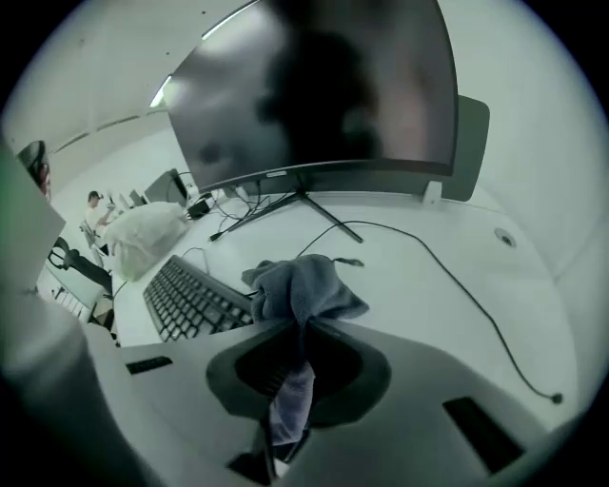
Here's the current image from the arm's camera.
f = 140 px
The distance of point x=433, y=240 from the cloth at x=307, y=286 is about 24.7 centimetres.
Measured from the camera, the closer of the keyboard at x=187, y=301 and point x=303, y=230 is the keyboard at x=187, y=301.
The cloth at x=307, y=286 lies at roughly 10.5 centimetres from the camera.
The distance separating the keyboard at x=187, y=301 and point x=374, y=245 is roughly 31.9 centimetres.
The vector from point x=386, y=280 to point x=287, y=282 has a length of 14.5 centimetres.
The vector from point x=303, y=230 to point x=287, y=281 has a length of 19.1 centimetres.
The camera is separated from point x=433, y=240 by 20.3 centimetres.
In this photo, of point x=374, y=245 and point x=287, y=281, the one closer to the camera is point x=287, y=281.
